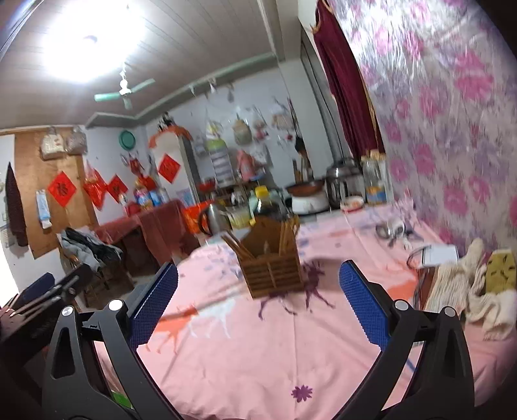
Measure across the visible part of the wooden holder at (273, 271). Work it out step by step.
True size ≈ 20.4 cm
Opposite edges: (258, 217), (272, 293)
Size in pixels = √((272 − 258)² + (293 − 217)²) = 77 px
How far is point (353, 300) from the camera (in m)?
0.089
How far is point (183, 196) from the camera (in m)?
2.693
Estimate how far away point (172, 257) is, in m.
2.071
